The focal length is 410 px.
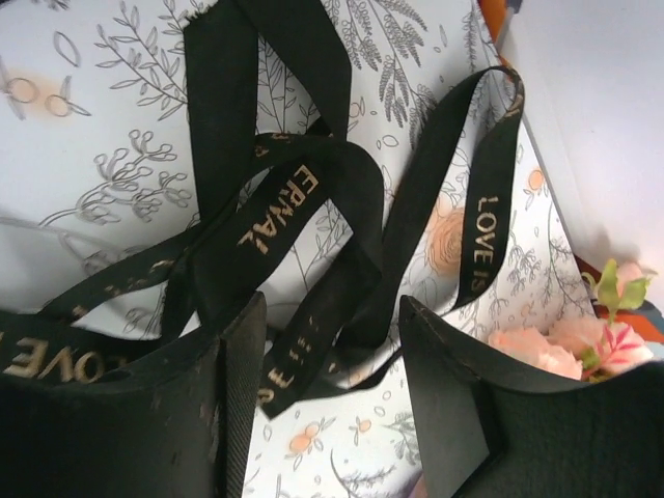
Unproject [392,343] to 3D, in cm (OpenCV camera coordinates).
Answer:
(3.6, 5.2, 22.4)

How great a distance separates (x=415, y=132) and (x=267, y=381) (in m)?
0.129

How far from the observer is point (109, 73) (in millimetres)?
127

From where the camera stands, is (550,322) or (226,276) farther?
(550,322)

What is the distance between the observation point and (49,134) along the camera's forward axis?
0.125 meters

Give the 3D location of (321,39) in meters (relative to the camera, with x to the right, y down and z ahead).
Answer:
(-0.002, -0.073, 0.141)

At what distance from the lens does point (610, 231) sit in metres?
0.266

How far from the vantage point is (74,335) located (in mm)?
131

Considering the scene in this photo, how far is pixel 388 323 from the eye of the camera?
8.14 inches

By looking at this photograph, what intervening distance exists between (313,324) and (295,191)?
0.061m

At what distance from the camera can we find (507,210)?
21.5 cm

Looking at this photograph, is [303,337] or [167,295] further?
[303,337]

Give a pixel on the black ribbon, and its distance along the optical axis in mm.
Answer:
(280, 213), 157 mm

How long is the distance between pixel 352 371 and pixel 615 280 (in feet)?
0.628

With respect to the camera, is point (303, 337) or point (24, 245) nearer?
point (24, 245)

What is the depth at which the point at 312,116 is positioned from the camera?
0.525ft

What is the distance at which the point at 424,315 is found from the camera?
0.115 m

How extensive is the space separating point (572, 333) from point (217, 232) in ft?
0.822
